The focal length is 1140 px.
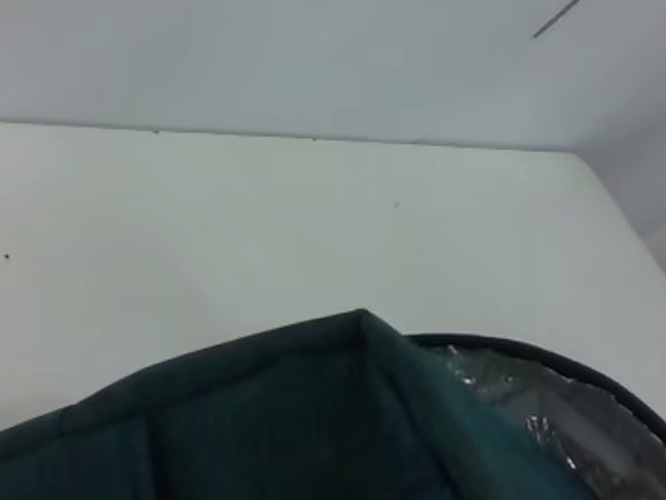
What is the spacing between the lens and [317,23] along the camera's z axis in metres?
0.539

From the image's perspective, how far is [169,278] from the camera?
19.94 inches

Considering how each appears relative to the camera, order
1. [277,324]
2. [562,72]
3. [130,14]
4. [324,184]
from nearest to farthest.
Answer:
1. [130,14]
2. [277,324]
3. [324,184]
4. [562,72]

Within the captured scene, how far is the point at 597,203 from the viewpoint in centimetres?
91.4

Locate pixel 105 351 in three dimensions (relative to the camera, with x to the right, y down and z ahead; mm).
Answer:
(-91, 41, 452)

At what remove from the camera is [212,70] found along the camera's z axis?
53.3 cm

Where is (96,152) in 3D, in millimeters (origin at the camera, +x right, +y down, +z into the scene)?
(-109, -45, 519)

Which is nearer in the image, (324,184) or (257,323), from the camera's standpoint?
(257,323)

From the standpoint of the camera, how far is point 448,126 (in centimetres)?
74.4

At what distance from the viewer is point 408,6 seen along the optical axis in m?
0.567

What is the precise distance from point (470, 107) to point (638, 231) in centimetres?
59.3

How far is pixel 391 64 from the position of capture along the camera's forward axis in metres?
0.619

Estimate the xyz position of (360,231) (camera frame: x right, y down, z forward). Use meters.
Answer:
(0.015, -0.011, 0.643)

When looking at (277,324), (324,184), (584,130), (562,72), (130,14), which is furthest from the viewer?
(584,130)

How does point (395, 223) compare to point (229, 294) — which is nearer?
point (229, 294)

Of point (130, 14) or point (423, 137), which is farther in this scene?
point (423, 137)

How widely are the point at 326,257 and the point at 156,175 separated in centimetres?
11.0

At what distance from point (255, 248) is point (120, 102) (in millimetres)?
101

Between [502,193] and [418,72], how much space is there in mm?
179

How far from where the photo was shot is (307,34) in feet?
1.785

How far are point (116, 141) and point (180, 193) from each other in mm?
39

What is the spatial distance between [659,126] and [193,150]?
1.700 ft

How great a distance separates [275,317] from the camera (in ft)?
1.787
